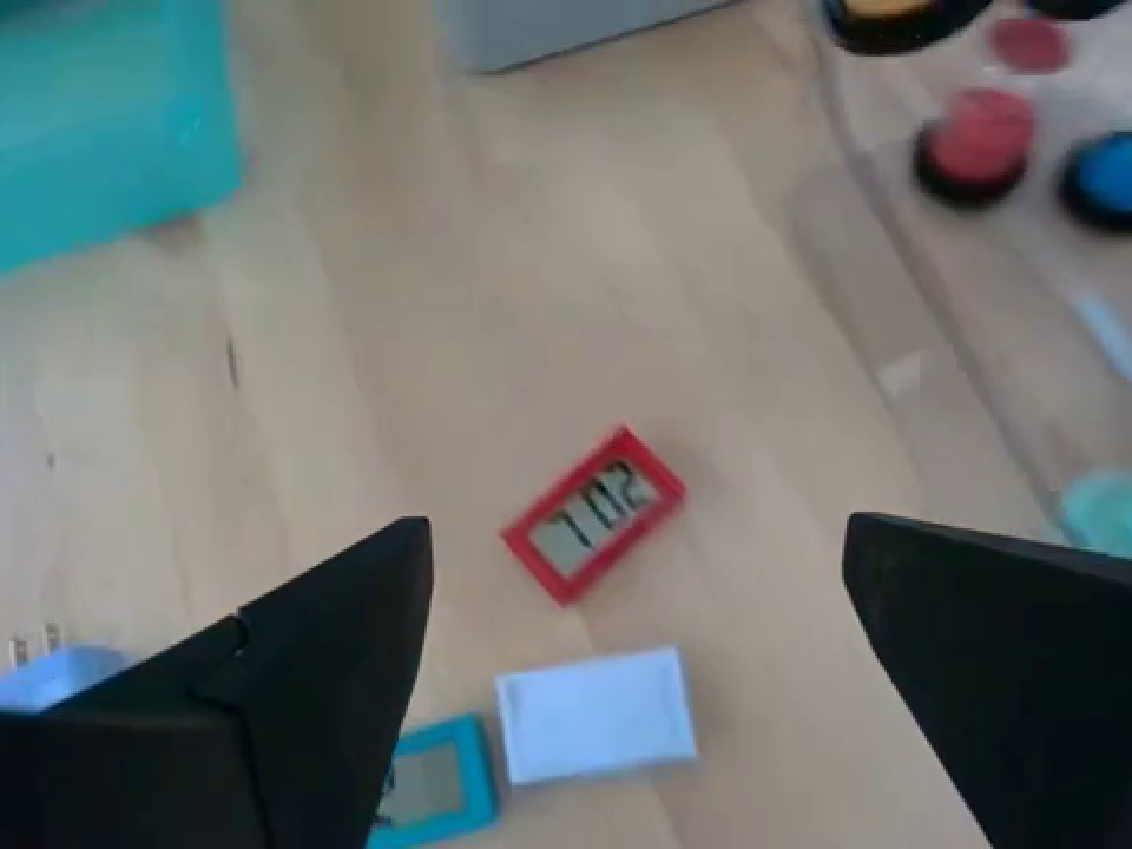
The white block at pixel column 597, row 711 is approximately 0.04 m in width.
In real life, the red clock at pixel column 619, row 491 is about 0.06 m long.
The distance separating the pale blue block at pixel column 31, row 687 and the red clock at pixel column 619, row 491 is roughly 0.22 m.
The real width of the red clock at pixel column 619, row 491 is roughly 0.03 m.
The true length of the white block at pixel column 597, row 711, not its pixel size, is 0.06 m.
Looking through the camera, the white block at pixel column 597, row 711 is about 0.25 m away.
